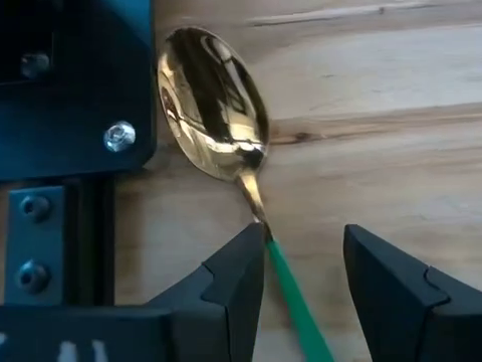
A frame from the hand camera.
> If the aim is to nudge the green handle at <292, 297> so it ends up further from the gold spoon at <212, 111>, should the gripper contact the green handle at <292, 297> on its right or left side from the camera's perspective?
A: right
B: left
B: left
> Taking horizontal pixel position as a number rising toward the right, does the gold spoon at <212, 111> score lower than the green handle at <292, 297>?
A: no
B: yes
B: yes
